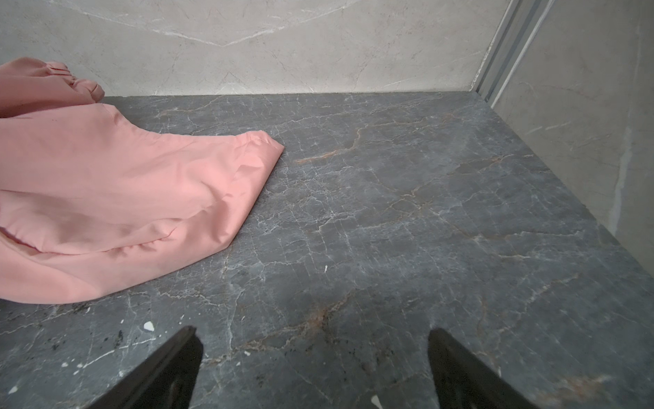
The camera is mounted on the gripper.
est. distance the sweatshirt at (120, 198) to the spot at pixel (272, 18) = 12.2 in
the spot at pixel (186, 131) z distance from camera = 12.3 in
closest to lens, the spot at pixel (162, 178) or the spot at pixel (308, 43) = the spot at pixel (162, 178)
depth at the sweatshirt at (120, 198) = 8.5 in
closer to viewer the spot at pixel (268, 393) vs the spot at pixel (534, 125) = the spot at pixel (268, 393)
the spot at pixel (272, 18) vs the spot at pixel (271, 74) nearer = the spot at pixel (272, 18)
